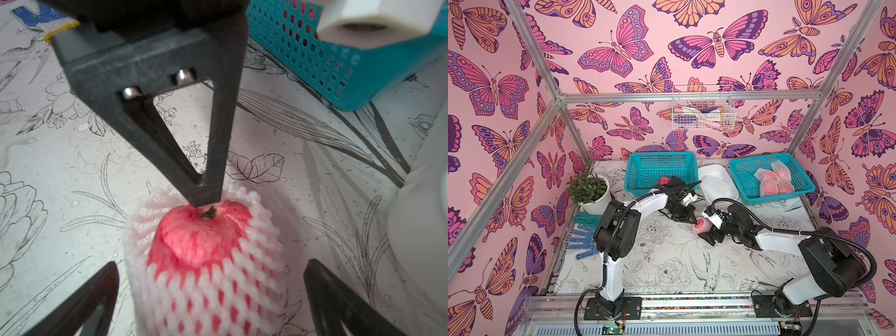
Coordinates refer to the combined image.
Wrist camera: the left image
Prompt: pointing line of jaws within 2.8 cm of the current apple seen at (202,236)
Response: yes

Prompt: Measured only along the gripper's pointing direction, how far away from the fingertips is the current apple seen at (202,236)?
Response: The fingertips would draw even with the current apple seen at (202,236) after a forward move of 0.9 cm.

